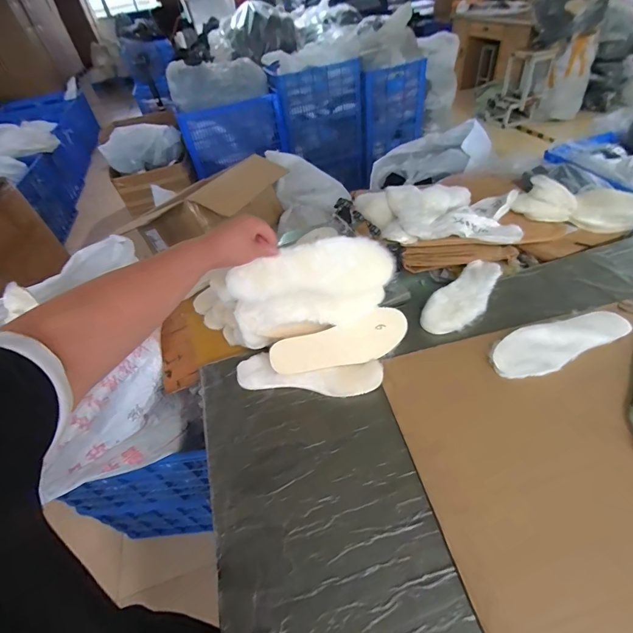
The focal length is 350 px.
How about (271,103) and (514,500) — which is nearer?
(514,500)

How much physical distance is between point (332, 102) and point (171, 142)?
1.071m

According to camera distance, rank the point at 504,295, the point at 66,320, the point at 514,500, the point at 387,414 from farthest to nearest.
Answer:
the point at 504,295, the point at 387,414, the point at 514,500, the point at 66,320

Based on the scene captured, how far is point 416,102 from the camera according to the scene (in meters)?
2.399

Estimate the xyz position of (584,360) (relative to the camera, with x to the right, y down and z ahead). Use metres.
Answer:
(0.469, 0.077, 0.608)

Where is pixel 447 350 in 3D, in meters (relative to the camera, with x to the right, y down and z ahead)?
(0.249, 0.065, 0.658)

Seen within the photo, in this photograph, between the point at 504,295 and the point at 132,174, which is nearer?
the point at 504,295

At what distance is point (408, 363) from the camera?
0.661 metres

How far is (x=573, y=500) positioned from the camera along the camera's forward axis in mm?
464

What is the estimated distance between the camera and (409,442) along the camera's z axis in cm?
56.6

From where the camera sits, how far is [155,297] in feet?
1.272

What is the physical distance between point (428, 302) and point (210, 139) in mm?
2002

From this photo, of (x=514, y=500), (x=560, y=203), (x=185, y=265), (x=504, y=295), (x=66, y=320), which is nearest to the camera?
(x=66, y=320)

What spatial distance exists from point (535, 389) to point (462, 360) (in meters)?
0.122

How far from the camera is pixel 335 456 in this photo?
564mm

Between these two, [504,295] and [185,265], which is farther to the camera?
[504,295]

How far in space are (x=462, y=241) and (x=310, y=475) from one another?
640mm

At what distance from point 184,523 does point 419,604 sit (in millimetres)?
989

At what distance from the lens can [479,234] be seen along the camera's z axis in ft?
2.804

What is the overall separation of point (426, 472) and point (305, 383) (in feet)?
0.820

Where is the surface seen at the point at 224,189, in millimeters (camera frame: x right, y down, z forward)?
(-301, -417, 1138)

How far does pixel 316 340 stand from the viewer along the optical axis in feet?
2.148

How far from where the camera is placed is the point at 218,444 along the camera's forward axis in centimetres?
59.2
